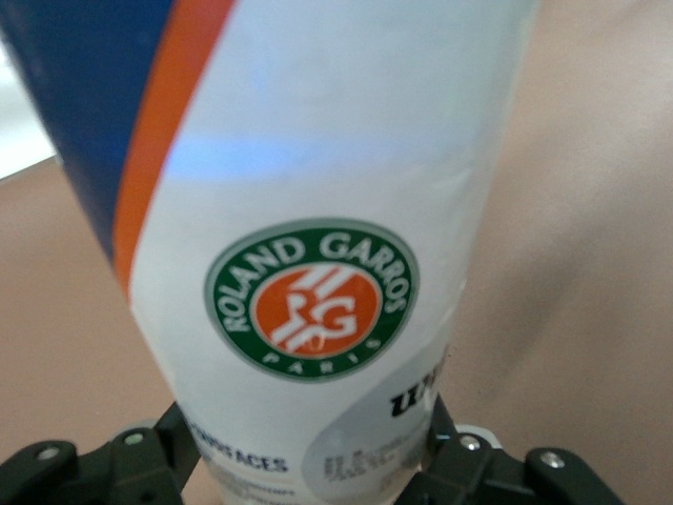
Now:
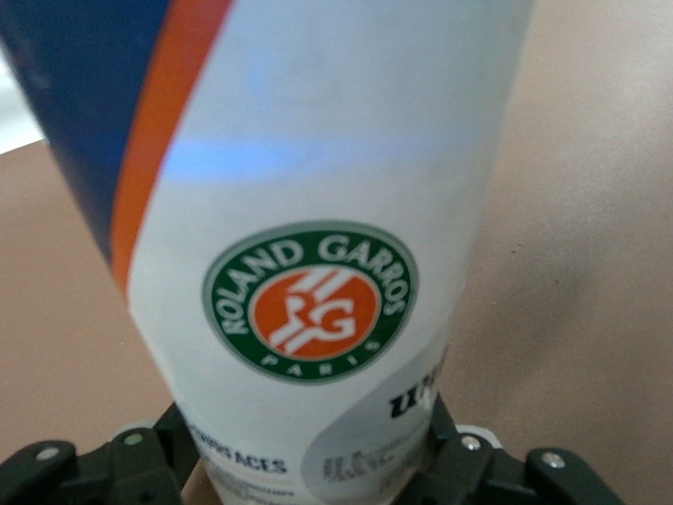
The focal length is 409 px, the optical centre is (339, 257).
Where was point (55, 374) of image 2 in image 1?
[36, 438]
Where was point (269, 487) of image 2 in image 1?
moved
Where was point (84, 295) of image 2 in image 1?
[67, 355]
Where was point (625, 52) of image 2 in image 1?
[601, 131]
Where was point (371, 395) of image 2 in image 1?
moved
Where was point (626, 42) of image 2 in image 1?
[604, 119]
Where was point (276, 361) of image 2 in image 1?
moved
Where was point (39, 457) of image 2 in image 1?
on the gripper
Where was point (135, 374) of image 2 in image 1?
hidden
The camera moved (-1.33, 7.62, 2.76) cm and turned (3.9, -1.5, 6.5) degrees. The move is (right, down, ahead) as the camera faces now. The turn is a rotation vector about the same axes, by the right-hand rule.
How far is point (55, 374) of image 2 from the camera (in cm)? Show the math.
In image 1: (36, 438)
Lens distortion: small
Corrected for the turn = (36, 438) rotated by (-3.9, 1.5, -6.5) degrees = (66, 502)
Disparity in y = 502 - 374 = 128 px
Pixels from centre = 502 - 257 = 245 px
Depth = (focal length * move down - pixels from centre * move ahead) / disparity = (409 * 7.62 - 245 * 2.76) / 128 = (3116.58 - 676.2) / 128 = 2440.38 / 128 = 19.1 cm
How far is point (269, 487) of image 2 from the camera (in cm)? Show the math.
In image 1: it moved, so can't triangulate
Estimated depth ≈ 9.7 cm
